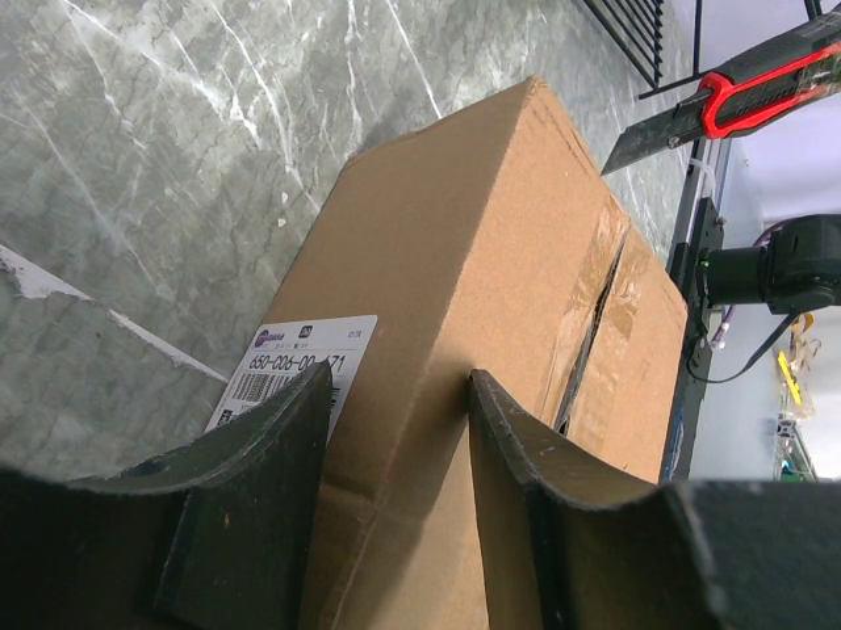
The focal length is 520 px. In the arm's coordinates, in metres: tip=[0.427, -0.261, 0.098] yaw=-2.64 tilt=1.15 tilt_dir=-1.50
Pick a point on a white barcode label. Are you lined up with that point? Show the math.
White barcode label: pixel (284, 348)
Going straight down, the gripper lands at: (398, 379)
Gap right in the image ≈ -0.005 m
Gap up in the image ≈ 0.010 m
Image right, in the arm's axes = (cos(yaw), sin(yaw)) = (cos(-2.64), sin(-2.64)) = (-0.877, -0.481)
Image up, in the arm's axes = (-sin(yaw), cos(yaw)) = (0.481, -0.877)
Move = gap right * image right + gap up * image up = -0.005 * (-0.877, -0.481) + 0.010 * (0.481, -0.877) = (0.009, -0.006) m
Target = tip + move = (0.427, -0.261) + (0.009, -0.006) = (0.436, -0.267) m
Length of the move = sqrt(0.009^2 + (-0.006)^2) = 0.011 m
Lined up (within 0.02 m)? 0.011 < 0.02, so yes
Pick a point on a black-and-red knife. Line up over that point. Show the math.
Black-and-red knife: pixel (793, 68)
Going straight down, the gripper lands at: (398, 379)
Gap right in the image ≈ 0.136 m
Gap up in the image ≈ 0.121 m
Image right, in the arm's axes = (cos(yaw), sin(yaw)) = (cos(-2.64), sin(-2.64)) = (-0.877, -0.481)
Image up, in the arm's axes = (-sin(yaw), cos(yaw)) = (0.481, -0.877)
Move = gap right * image right + gap up * image up = 0.136 * (-0.877, -0.481) + 0.121 * (0.481, -0.877) = (-0.061, -0.172) m
Target = tip + move = (0.427, -0.261) + (-0.061, -0.172) = (0.366, -0.433) m
Length of the move = sqrt((-0.061)^2 + (-0.172)^2) = 0.182 m
Lined up before the move (within 0.02 m)? 0.182 >= 0.02, so no
